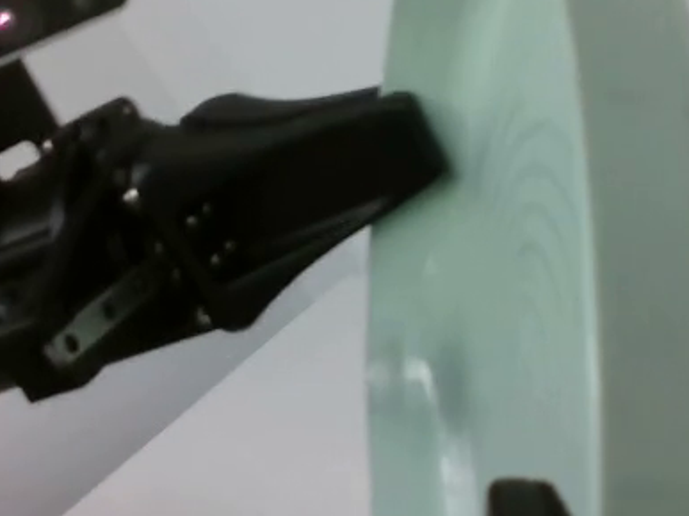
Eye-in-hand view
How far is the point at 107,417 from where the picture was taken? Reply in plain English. 54 inches.
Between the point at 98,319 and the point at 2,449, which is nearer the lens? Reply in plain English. I'd say the point at 98,319.
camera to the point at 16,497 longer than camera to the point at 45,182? yes
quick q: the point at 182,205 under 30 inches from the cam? yes
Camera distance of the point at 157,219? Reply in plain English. Estimated at 11 inches.
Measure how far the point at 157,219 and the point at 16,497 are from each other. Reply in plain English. ~46 inches
